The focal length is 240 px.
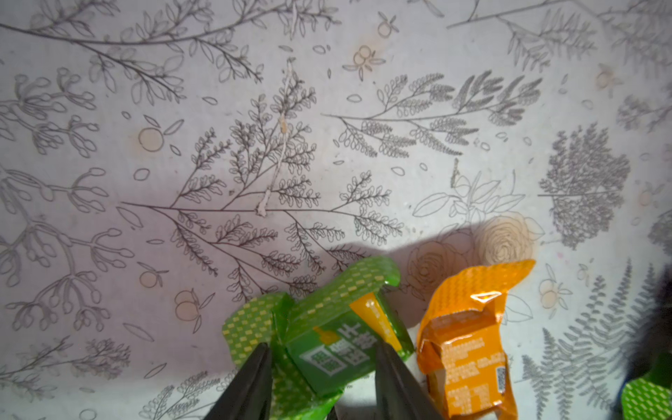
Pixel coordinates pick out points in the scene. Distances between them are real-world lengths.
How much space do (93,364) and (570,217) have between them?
23.9cm

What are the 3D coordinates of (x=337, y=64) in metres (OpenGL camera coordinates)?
(0.004, 0.061, -0.099)

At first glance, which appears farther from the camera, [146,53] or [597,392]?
[597,392]

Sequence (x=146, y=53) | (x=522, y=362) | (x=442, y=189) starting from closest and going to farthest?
(x=146, y=53) → (x=442, y=189) → (x=522, y=362)

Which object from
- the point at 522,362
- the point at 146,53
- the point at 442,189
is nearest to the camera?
the point at 146,53

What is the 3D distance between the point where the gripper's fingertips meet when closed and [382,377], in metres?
0.02

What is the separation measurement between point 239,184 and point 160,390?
9.4 centimetres

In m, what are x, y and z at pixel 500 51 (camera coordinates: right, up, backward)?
(0.080, 0.072, -0.109)

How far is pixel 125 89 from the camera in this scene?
0.09 meters

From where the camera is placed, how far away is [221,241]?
101 millimetres

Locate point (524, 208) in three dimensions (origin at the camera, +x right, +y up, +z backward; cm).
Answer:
(10.2, 0.5, -12.1)

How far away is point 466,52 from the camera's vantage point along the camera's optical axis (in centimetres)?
10.6

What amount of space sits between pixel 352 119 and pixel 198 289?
9.7 cm

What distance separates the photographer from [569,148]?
12.1 cm

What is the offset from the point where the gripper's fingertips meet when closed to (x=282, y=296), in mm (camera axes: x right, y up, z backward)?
(-19, 19, -4)

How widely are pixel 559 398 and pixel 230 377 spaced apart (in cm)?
19.1

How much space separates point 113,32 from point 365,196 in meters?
0.11

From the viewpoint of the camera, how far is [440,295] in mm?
103

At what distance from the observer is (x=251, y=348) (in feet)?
0.30

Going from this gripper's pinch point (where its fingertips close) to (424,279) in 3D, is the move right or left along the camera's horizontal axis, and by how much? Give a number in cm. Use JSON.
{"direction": "right", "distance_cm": 4.9}

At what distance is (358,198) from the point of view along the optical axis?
108 millimetres

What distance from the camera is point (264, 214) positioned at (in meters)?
0.10

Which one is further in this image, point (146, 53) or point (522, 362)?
point (522, 362)

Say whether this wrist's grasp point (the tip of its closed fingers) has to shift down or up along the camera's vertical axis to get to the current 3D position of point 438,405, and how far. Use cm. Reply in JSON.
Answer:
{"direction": "down", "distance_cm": 3.2}

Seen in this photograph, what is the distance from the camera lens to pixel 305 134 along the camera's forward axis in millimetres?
101

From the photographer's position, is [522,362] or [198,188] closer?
[198,188]

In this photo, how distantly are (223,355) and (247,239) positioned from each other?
52mm
